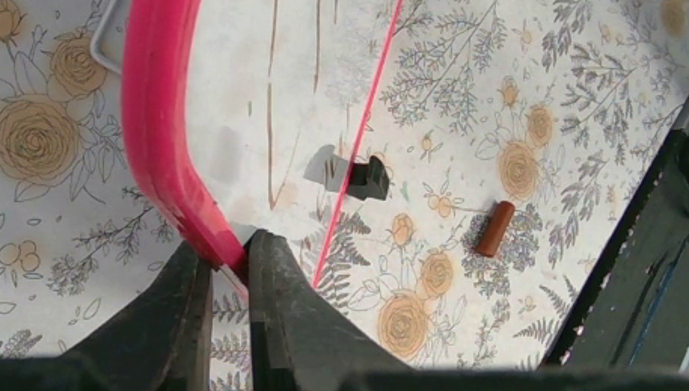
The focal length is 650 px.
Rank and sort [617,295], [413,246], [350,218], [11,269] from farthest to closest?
1. [617,295]
2. [413,246]
3. [350,218]
4. [11,269]

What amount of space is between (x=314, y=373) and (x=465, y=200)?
1.236 feet

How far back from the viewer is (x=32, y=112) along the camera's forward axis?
269mm

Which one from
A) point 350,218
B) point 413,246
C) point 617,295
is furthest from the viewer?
point 617,295

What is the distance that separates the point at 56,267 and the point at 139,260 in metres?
0.039

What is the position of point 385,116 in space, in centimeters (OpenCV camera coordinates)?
(2.3, -4.8, 39.9)

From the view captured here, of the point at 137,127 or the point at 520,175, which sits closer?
the point at 137,127

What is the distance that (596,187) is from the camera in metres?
0.530

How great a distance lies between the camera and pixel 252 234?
0.133 m

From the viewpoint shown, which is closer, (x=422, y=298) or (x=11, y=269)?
(x=11, y=269)

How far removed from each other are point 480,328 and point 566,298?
0.093 meters

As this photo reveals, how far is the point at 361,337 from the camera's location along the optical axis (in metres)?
0.089

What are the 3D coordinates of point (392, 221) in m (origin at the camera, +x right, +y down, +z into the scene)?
(0.027, 0.015, 0.400)

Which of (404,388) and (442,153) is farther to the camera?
(442,153)

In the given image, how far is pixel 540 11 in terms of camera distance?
498 mm

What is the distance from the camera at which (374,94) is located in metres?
0.389

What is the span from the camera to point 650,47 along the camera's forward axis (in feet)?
1.932

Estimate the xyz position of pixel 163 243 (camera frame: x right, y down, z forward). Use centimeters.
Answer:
(-8.8, 2.3, 30.5)

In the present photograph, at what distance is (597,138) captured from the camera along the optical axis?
535 mm

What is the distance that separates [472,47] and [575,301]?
0.665 ft

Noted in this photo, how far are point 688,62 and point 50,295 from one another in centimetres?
58.6

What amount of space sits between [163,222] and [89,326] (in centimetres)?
5.9

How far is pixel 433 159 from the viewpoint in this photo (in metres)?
0.423
